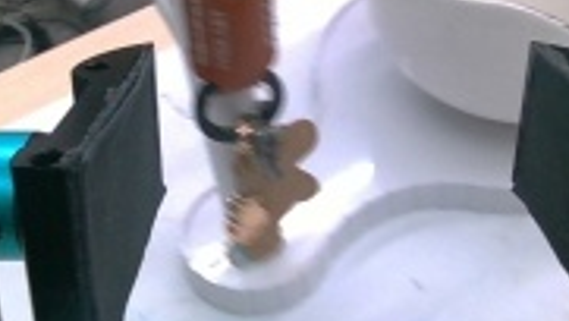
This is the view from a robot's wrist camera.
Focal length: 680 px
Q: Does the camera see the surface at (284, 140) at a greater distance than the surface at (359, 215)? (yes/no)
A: No
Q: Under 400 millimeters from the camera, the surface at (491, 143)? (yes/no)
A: Yes
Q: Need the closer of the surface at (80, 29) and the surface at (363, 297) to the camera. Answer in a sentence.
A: It looks like the surface at (363, 297) is nearer.
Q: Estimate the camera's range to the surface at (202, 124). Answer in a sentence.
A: It's about 201 millimeters away.
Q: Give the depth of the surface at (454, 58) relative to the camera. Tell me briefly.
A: 246 millimeters.
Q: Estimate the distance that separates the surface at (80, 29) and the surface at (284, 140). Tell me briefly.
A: ~1385 millimeters
